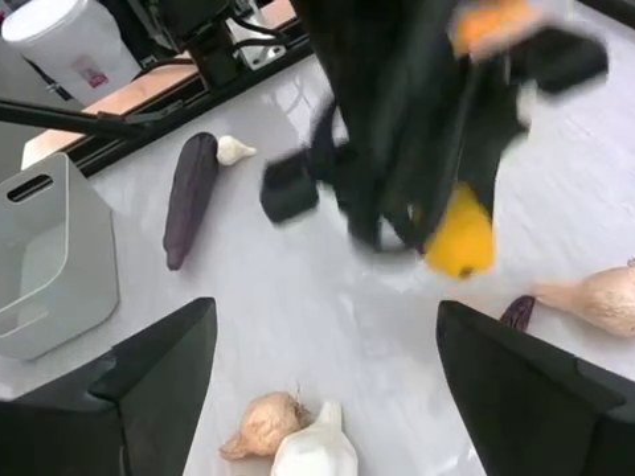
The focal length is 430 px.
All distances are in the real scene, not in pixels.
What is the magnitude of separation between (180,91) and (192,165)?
19.1 centimetres

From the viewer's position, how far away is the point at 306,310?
1.158ft

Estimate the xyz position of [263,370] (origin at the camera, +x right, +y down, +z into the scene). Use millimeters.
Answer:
(-43, 105, 334)

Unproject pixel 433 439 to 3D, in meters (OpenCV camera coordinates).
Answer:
(0.073, 0.128, 0.275)

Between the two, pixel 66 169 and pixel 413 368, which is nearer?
pixel 413 368

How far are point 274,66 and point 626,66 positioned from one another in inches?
14.44

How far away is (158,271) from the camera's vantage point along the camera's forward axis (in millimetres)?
426

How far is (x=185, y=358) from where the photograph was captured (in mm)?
80

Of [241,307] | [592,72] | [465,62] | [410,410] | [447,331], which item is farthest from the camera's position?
[241,307]

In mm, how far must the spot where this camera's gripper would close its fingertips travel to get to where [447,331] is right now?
28

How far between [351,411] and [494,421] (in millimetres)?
231

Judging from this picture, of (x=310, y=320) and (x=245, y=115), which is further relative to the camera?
(x=245, y=115)

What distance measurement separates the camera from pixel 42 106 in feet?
1.59

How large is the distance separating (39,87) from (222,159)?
2958 millimetres

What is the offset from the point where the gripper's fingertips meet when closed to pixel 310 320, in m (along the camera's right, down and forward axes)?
(-0.010, 0.048, 0.237)

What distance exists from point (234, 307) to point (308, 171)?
0.618 feet

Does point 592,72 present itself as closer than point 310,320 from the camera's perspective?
Yes

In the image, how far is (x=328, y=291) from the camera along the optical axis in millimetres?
356

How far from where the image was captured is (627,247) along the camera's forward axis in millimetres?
306

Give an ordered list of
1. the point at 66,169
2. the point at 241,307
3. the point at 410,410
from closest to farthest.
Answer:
the point at 410,410, the point at 241,307, the point at 66,169

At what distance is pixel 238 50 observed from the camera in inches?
21.39

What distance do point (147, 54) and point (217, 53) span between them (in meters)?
2.19

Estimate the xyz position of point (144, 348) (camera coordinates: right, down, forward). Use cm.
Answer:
(-3.0, 1.9, 7.3)

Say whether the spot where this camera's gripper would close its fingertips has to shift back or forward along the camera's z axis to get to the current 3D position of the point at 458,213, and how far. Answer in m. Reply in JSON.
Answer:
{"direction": "forward", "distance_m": 0.136}

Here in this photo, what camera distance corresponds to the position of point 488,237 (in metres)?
0.26

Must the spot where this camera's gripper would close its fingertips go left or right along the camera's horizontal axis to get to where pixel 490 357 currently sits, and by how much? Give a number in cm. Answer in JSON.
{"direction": "right", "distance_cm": 3.0}

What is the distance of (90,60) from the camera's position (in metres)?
1.97
